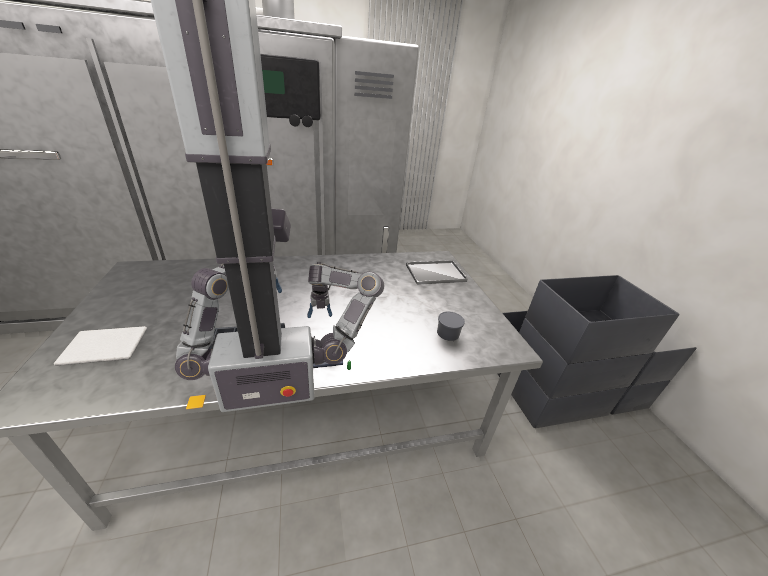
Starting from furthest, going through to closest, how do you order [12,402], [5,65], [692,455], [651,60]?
1. [651,60]
2. [692,455]
3. [5,65]
4. [12,402]

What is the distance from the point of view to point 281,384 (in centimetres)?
104.0

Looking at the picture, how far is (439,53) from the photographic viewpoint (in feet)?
12.48

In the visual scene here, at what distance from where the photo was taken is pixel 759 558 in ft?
5.46

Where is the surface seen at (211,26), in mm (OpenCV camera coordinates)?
(-291, -442, 554)

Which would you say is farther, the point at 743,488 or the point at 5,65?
the point at 743,488

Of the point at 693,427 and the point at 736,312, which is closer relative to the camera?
the point at 736,312

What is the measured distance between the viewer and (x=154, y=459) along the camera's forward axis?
6.033ft

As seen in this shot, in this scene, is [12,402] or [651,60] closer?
[12,402]

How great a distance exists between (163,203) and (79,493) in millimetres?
1720

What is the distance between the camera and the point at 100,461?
1807mm

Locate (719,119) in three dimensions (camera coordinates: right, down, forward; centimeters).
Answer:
(196.6, -98.7, 192.2)

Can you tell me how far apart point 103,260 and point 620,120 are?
157.63 inches

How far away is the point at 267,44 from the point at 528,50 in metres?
2.86

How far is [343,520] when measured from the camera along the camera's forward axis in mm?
1661

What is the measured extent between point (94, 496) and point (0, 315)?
79.39 inches

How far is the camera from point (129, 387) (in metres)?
1.23

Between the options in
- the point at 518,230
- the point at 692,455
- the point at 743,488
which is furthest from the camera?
the point at 518,230

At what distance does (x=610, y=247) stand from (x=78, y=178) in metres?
3.83

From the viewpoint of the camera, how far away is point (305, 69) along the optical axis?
6.675ft

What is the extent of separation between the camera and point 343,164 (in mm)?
2482

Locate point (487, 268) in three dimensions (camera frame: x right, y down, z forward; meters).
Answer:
(1.293, -0.244, 4.097)

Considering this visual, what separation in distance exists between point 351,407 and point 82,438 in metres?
1.57
